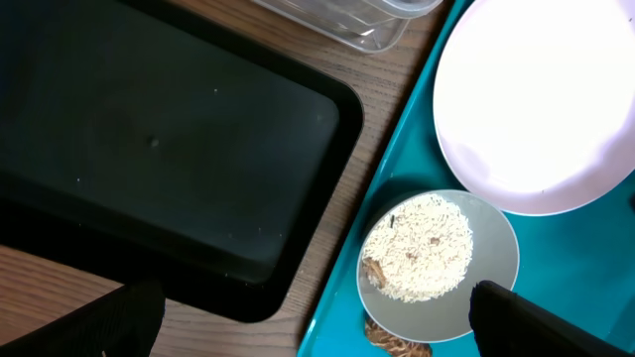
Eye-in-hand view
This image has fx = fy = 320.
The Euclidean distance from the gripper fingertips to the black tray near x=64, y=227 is twenty-five centimetres.
